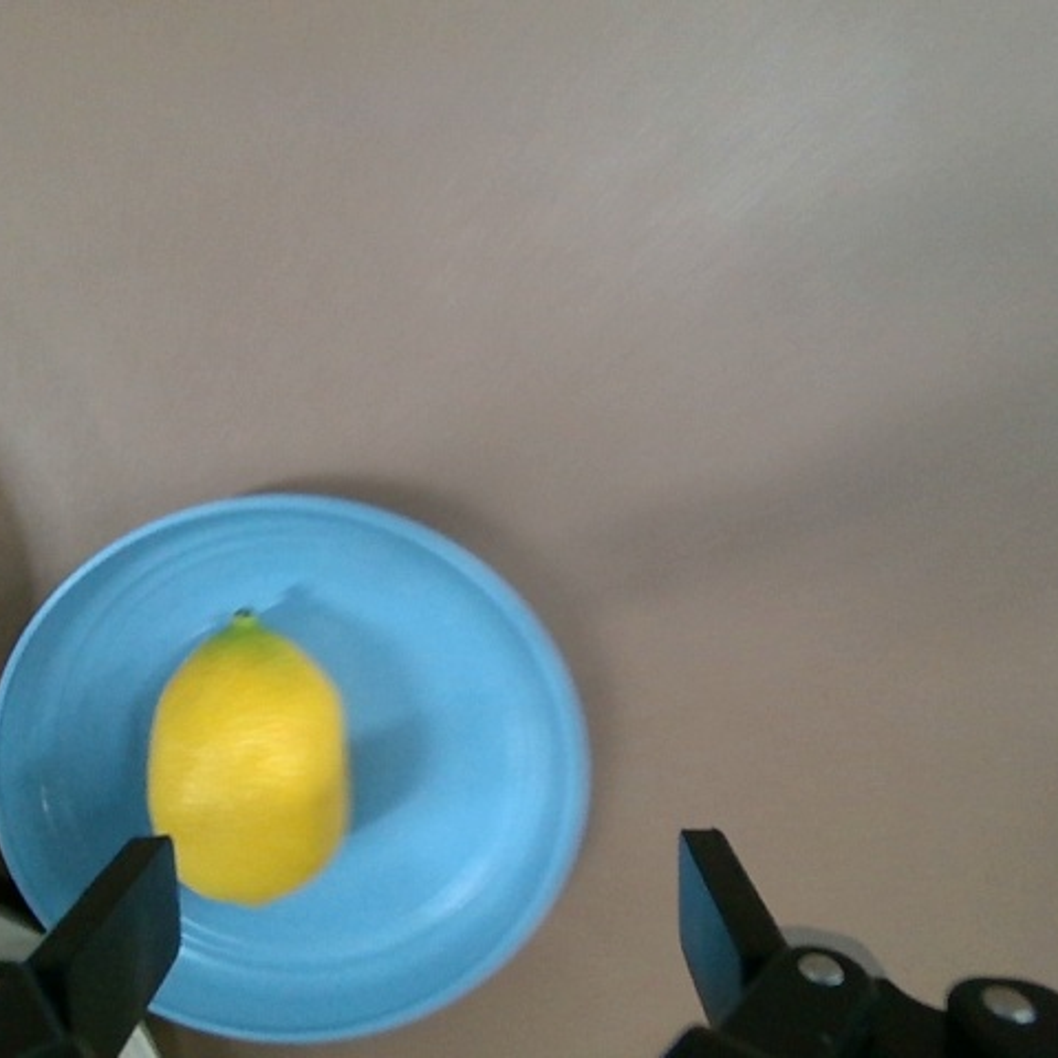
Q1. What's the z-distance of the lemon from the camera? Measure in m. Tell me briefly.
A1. The lemon lies at roughly 0.246 metres from the camera.

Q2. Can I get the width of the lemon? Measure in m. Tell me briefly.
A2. In reality, the lemon is 0.059 metres wide.

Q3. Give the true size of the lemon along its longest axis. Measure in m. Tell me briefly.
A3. The estimate for the length of the lemon is 0.088 metres.

